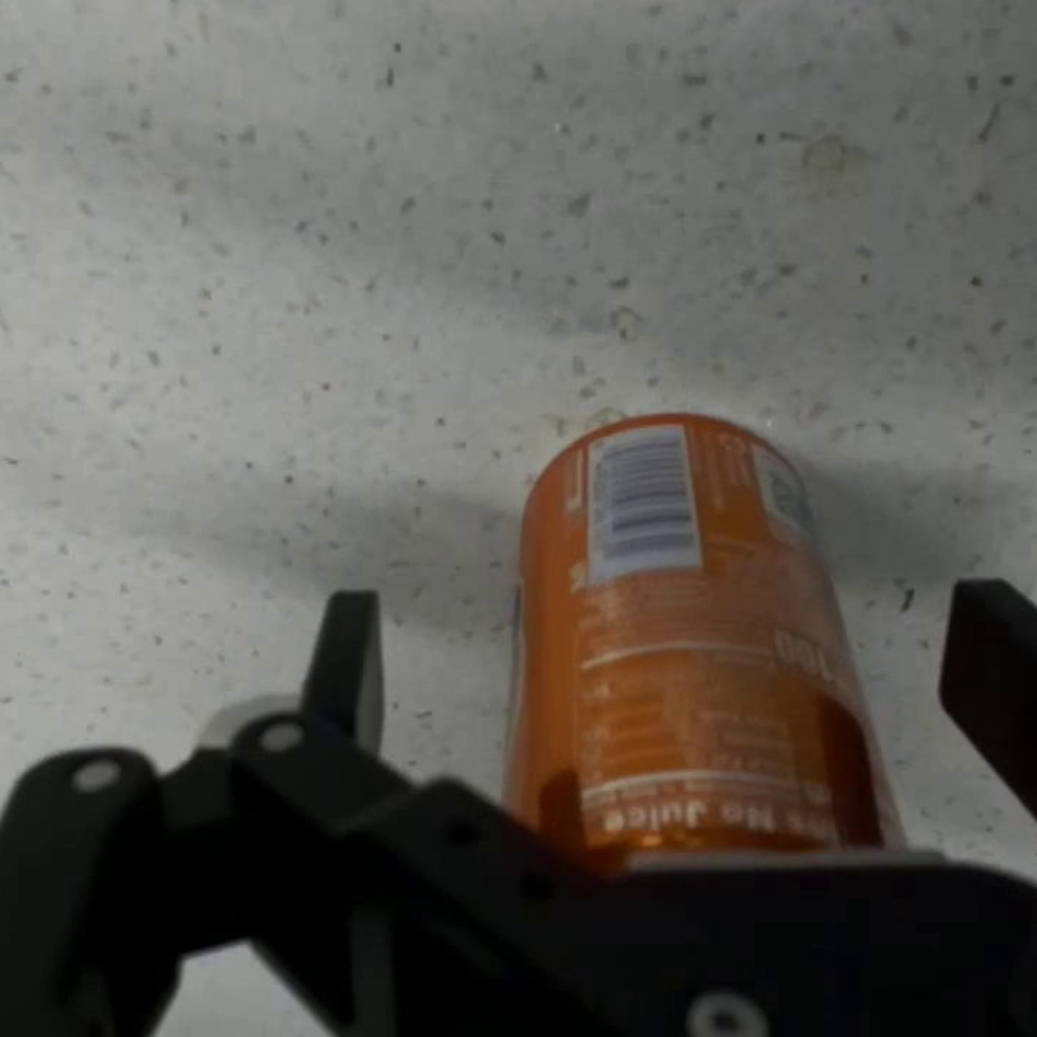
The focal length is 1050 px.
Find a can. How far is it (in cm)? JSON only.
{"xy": [689, 743], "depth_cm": 14.1}
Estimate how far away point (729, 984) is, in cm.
7.1
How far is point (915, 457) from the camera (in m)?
0.201
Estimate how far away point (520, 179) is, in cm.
17.5
